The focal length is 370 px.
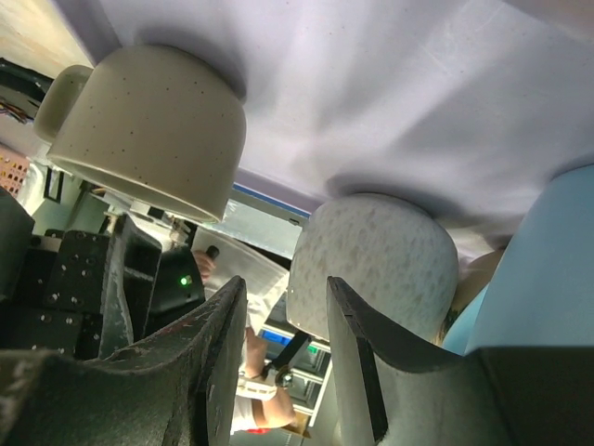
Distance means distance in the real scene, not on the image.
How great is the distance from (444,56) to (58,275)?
237mm

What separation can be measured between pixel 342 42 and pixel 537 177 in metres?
0.09

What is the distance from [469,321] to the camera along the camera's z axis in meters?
0.17

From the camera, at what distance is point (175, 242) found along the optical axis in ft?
3.24

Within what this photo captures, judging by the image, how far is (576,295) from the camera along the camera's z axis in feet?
0.32

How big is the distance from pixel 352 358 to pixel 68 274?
0.653 feet

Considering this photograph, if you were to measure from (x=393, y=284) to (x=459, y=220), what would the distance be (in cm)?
5.9

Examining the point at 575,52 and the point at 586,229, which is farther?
the point at 586,229

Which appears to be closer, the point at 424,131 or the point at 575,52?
the point at 575,52

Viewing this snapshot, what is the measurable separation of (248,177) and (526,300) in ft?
0.64

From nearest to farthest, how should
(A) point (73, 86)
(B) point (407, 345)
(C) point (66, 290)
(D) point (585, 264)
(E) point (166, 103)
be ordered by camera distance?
(B) point (407, 345), (D) point (585, 264), (E) point (166, 103), (A) point (73, 86), (C) point (66, 290)

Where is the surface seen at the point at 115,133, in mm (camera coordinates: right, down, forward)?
(-58, -30, 115)

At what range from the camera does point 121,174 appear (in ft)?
0.37

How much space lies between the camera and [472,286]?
202mm

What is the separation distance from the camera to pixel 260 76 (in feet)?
0.44

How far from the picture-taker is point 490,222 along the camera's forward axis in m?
0.19

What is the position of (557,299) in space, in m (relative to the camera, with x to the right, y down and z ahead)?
(0.072, 0.020, 0.100)

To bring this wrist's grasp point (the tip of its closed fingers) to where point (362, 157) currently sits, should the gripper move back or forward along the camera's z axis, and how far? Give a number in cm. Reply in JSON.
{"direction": "forward", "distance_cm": 2.2}

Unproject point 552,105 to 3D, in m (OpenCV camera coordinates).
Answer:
(0.066, -0.031, 0.093)

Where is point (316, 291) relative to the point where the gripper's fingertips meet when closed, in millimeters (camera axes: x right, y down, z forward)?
(15, 16, 55)

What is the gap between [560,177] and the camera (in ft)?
0.41

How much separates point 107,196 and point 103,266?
0.57 m

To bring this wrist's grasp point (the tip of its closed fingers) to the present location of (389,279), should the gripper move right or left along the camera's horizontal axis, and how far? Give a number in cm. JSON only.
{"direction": "right", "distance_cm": 5.1}

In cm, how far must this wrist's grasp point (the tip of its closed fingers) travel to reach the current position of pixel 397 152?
6.9

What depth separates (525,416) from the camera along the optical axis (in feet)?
0.12

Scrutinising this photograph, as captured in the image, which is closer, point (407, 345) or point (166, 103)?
point (407, 345)

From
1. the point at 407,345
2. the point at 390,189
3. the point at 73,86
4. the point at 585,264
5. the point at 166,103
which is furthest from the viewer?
the point at 390,189
